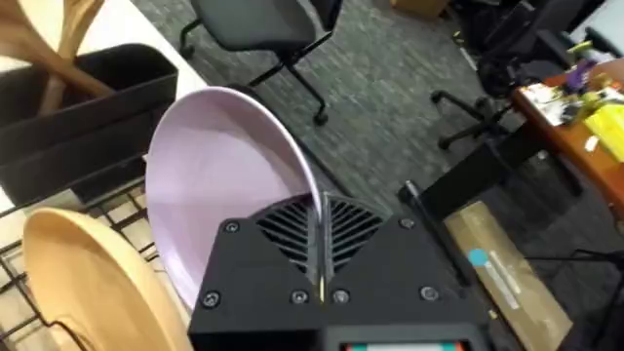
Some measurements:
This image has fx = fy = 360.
* **the point at [150, 248] camera range:** 36 cm
* **measured distance the point at [462, 35] to the point at [58, 203]:** 307 cm
* **distance from camera to the point at [442, 56]:** 258 cm
* **distance the point at [49, 19] to the point at [150, 248]:** 35 cm
* **Euclidean the point at [439, 63]–the point at [438, 93]:** 43 cm
* **measured depth of the point at [462, 35]:** 283 cm
* **the point at [438, 93] distance from lens:** 219 cm
* **depth at the point at [58, 203]:** 35 cm
